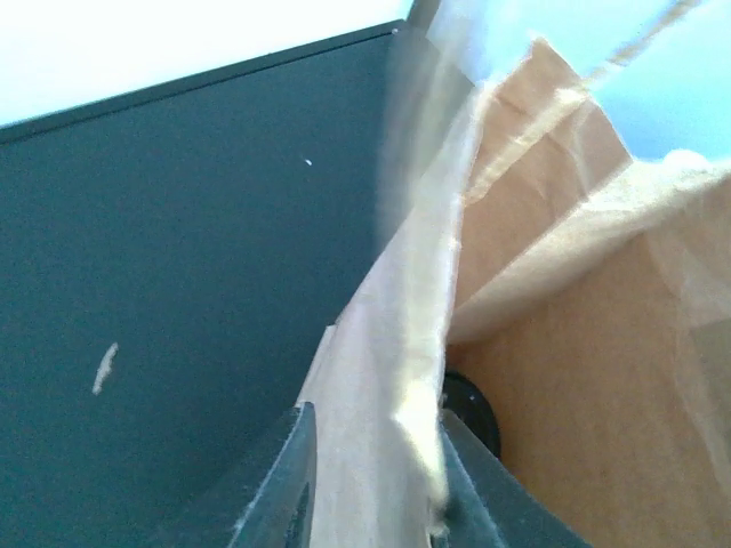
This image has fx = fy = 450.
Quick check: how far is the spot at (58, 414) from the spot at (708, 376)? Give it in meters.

About 0.391m apart.

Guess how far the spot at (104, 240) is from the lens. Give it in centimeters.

That's 39.3cm.

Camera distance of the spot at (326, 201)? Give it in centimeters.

Looks like 47.7cm.

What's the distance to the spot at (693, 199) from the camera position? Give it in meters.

I'd say 0.171m.

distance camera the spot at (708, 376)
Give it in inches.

Around 6.4in.

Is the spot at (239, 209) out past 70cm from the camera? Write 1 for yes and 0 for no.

0

